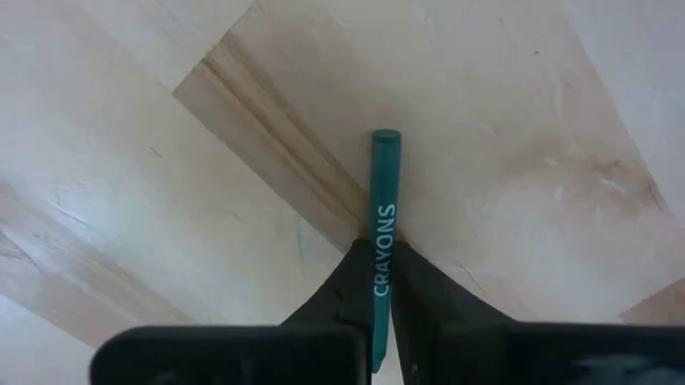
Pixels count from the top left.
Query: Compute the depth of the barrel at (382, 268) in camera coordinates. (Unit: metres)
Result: That's 0.094m.
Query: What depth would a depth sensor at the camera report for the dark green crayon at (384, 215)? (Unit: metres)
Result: It's about 0.094m away.
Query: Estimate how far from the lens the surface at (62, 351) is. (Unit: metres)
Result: It's about 0.113m away.
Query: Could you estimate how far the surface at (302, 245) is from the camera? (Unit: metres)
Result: The camera is 0.102m from the surface at (302, 245).
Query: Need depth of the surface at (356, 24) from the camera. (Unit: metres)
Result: Looks like 0.080m.
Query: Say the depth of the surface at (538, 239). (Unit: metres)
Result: Looks like 0.105m.
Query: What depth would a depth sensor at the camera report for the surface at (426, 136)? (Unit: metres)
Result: 0.091m from the camera.
